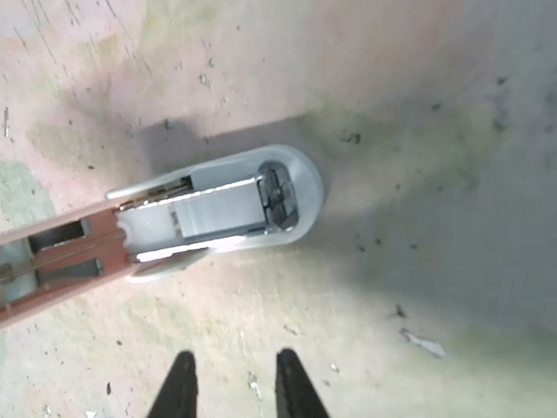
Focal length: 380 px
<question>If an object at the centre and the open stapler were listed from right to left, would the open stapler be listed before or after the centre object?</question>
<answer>after</answer>
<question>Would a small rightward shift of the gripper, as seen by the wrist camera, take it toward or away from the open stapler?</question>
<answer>away from</answer>
